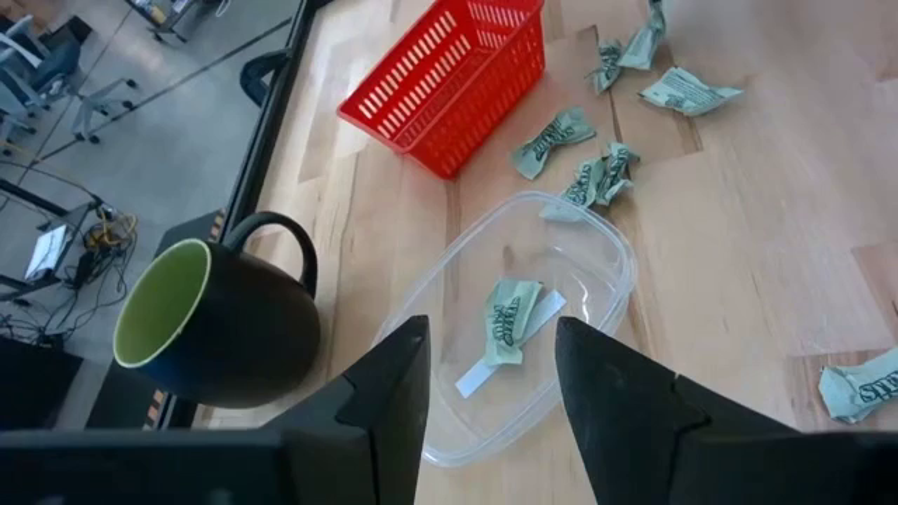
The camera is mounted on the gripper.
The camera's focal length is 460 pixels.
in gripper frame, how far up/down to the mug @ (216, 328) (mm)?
It's 72 mm down in the gripper's frame.
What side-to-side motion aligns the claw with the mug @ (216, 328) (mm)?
About 146 mm left.
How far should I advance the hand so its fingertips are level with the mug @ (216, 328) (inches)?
Approx. 5.2 in.
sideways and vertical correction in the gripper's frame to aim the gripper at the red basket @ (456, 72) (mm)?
You'd move 8 mm left and 73 mm up.
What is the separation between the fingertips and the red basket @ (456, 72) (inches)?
Looks like 14.0 in.
